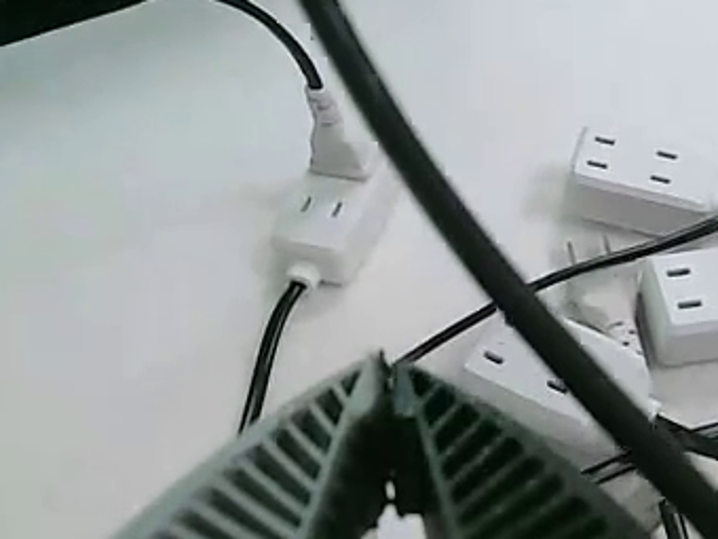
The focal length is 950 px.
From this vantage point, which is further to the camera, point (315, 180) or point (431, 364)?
point (315, 180)

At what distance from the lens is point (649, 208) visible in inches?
12.53

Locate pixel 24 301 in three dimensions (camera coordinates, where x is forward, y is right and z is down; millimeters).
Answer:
(359, -120, 11)

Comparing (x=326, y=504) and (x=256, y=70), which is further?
(x=256, y=70)

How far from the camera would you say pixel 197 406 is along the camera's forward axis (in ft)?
1.03

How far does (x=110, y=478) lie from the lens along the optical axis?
11.90 inches

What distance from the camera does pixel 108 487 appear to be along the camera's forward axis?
30.0 cm

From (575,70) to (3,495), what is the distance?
0.26 meters

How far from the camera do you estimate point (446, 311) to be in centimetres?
31.9

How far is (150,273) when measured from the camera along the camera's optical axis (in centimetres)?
35.5

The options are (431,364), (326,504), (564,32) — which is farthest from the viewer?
(564,32)

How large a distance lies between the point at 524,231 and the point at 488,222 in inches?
0.53

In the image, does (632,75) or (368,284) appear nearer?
(368,284)

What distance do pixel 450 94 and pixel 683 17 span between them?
0.11 meters

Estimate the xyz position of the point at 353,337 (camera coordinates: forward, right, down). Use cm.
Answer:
(31.9, -0.2, 2.2)

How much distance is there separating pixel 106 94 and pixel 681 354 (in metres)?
0.28

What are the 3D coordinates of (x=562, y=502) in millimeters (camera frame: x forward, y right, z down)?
(93, 20, 22)

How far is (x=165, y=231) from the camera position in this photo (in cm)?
36.9

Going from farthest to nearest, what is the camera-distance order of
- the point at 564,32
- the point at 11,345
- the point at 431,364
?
the point at 564,32 → the point at 11,345 → the point at 431,364

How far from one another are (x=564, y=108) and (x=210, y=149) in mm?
146

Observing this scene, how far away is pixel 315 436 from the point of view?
103 mm

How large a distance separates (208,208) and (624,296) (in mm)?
162

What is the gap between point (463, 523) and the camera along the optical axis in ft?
0.30
